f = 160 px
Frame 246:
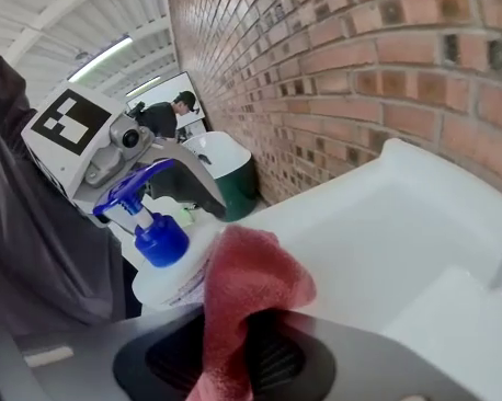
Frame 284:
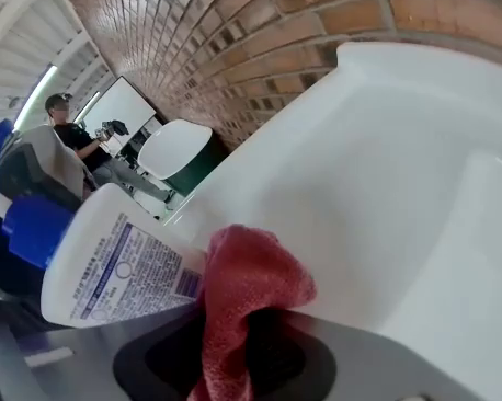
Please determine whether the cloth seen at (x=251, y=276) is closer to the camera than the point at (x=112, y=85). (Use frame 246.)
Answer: Yes
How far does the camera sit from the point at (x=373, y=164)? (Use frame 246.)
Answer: 28.4 centimetres
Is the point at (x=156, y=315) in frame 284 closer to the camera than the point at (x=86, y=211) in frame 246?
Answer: Yes
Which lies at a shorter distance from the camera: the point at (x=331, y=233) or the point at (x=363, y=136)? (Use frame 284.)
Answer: The point at (x=331, y=233)
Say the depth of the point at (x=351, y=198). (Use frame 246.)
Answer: 25.5 centimetres
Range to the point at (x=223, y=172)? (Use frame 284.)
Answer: 19.7 centimetres
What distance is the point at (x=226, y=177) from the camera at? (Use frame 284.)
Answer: 19.5 centimetres
